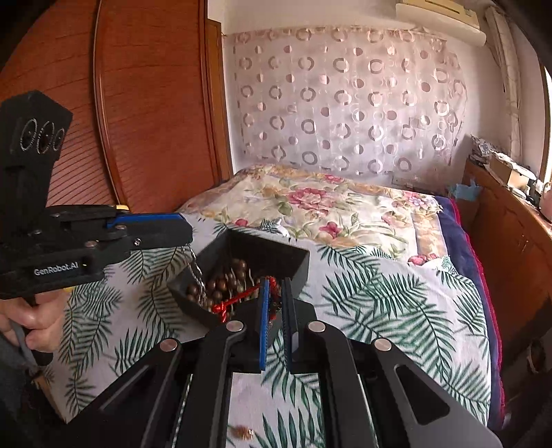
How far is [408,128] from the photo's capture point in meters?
1.442

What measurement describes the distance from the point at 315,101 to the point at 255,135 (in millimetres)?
739

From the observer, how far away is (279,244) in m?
0.273

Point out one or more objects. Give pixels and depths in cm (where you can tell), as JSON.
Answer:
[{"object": "red cord bracelet", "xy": [224, 308]}, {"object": "leaf-print cloth", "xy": [380, 310], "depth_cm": 23.6}, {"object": "black box", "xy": [276, 257], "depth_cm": 28.0}, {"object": "floral bedspread", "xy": [328, 210], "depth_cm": 100.7}]

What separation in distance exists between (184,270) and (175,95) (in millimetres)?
1091

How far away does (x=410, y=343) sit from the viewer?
0.618ft

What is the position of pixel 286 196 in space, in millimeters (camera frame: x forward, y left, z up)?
(1152, -65, 199)

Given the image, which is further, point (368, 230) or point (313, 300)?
point (368, 230)

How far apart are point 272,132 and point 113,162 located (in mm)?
1655

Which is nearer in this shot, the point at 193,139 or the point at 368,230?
the point at 368,230

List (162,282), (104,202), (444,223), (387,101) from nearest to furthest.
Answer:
(162,282) < (104,202) < (444,223) < (387,101)

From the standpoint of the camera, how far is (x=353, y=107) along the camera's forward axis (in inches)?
61.59

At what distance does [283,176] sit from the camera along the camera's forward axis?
1363 millimetres

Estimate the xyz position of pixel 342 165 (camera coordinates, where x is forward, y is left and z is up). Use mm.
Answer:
(1929, -656, 654)

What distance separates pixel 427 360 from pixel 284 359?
171 millimetres

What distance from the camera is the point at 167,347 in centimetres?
6.3

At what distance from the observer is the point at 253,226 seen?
913 millimetres

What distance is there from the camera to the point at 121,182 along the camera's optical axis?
74.2cm
